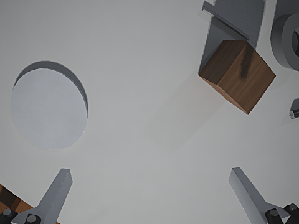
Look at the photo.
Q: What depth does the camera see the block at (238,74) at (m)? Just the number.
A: 0.129
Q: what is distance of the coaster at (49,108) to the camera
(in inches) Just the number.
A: 6.5
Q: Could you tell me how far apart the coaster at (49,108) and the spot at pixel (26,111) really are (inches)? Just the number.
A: 1.1
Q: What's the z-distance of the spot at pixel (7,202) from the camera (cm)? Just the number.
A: 123.2
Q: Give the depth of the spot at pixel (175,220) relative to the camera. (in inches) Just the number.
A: 9.6
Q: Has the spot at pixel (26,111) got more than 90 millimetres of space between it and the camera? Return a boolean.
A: true
